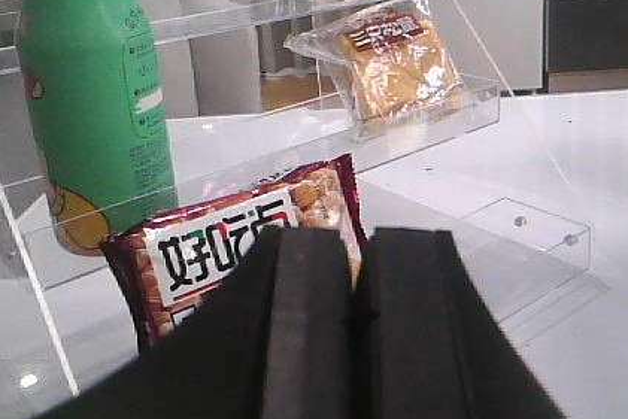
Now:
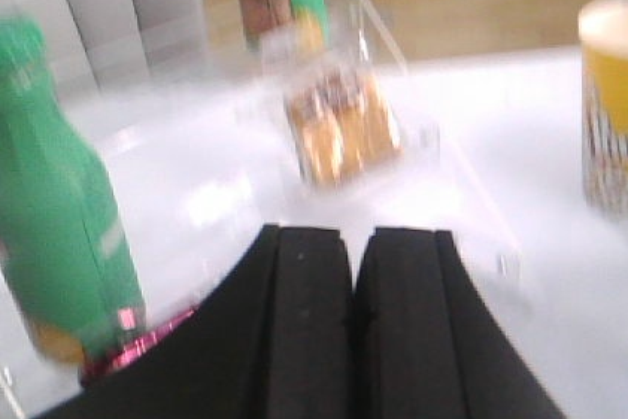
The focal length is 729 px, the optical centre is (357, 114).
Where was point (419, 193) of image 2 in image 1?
[476, 189]
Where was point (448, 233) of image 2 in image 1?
on the gripper
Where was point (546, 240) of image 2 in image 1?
[618, 228]
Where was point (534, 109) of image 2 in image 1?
[600, 127]
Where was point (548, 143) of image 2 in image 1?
[616, 153]
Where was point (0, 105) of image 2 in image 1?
out of view
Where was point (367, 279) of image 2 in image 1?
on the gripper
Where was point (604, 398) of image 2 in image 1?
out of view
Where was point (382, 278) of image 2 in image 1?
on the gripper
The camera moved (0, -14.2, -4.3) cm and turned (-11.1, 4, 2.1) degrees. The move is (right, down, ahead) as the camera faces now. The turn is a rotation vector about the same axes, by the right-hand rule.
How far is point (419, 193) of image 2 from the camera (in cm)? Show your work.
Match in image 1: (476, 189)
Lens distortion: small
Corrected for the turn = (476, 189) rotated by (11.1, -4, -2.1) degrees = (424, 44)
Parallax in y = 44 - 193 = -149 px
Pixels from centre = 44 - 114 = -70 px
Depth = (focal length * move down - pixels from centre * move ahead) / parallax = (729 * (-14.2) - (-70) * (-4.3)) / (-149) = (-10351.8 - 301) / (-149) = -10652.8 / (-149) = 71.5 cm
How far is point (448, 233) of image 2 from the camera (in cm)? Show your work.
Match in image 1: it moves with the camera, so can't triangulate
Depth ≈ 11.0 cm
